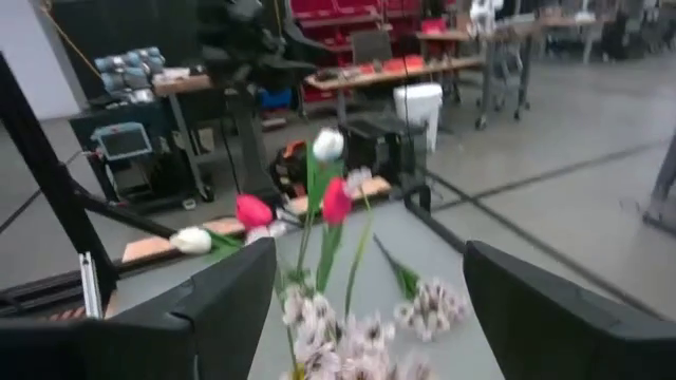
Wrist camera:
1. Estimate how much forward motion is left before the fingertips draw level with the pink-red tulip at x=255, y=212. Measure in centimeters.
25.3 cm
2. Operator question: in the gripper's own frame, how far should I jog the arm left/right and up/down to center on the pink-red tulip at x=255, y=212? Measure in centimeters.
Left by 10.6 cm and down by 10.0 cm
